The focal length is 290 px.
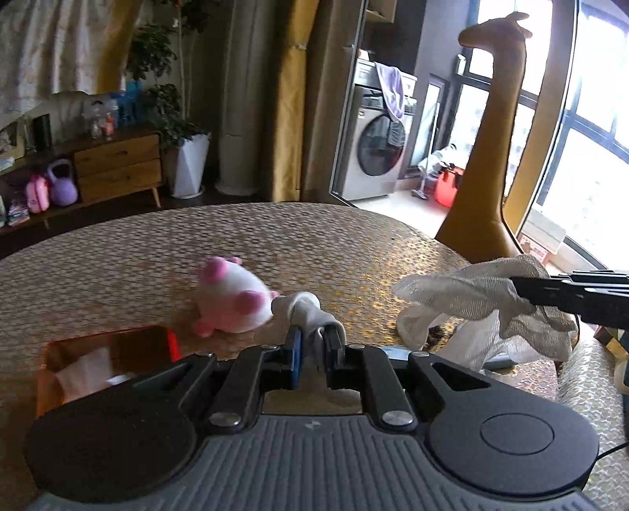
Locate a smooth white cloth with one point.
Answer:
(305,311)

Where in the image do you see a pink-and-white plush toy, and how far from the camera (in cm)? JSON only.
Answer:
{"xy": [230, 299], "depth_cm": 35.1}

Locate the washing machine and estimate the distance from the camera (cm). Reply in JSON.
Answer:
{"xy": [377, 146], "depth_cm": 189.1}

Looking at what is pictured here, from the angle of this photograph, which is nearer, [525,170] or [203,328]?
[203,328]

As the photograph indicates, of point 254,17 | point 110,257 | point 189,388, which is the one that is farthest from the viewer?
point 254,17

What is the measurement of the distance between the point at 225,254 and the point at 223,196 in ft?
4.478

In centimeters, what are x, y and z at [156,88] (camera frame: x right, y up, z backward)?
(-88.6, 98.9, -129.5)

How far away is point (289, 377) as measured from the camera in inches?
3.68

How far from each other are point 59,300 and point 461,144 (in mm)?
3001

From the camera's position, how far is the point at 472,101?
7.026ft

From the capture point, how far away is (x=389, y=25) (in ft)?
5.674

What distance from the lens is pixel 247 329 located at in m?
0.372

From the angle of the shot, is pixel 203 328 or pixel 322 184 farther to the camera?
pixel 322 184

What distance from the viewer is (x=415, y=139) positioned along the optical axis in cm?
226.3

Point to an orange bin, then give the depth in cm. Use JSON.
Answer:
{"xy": [108, 342], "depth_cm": 28.8}

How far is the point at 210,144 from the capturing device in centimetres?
168.9

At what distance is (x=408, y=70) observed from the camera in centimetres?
179.3

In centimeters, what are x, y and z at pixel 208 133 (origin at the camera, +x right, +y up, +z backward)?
(-60.5, 75.4, -153.6)

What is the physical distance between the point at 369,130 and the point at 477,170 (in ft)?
3.741

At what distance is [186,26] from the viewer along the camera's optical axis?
1139mm

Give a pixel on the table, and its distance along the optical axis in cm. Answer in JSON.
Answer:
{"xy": [118, 275], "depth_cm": 44.6}

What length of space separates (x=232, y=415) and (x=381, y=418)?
35mm
